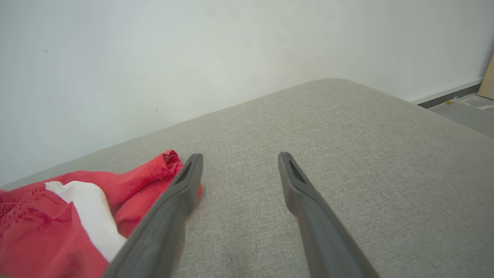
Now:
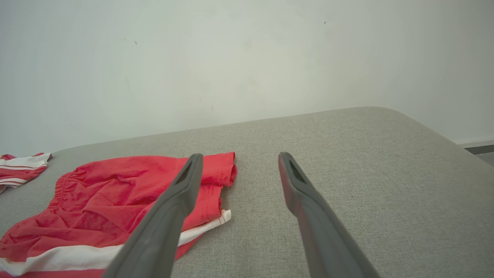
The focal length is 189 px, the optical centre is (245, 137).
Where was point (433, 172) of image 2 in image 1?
[389, 136]
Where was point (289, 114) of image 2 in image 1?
[242, 102]
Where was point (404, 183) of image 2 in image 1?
[361, 155]
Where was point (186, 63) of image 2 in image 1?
[111, 64]
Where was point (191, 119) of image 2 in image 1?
[134, 128]
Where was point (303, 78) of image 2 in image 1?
[249, 61]
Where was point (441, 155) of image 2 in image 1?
[395, 116]
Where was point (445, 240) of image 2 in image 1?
[416, 215]
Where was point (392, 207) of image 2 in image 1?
[352, 187]
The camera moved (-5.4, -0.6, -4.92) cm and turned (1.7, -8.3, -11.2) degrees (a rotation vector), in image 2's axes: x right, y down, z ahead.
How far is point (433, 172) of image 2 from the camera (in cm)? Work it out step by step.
In image 1: (389, 136)
Lens distortion: too large to triangulate
Depth by eye ≈ 25.5 cm
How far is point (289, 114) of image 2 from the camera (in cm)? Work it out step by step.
In image 1: (242, 102)
Lens distortion: small
Without the rotation = (242, 102) rotated by (-1.7, 8.3, 11.2) degrees = (276, 110)
Parallax in x = 276 − 289 = -13 px
Pixels from centre = 276 − 245 = 31 px
Depth = (focal length × move right − pixels from centre × move ahead) / parallax = (189 × (-5.4) − 31 × (-4.92)) / (-13) = (-1020.6 − (-152.52)) / (-13) = -868.08 / (-13) = 66.8 cm
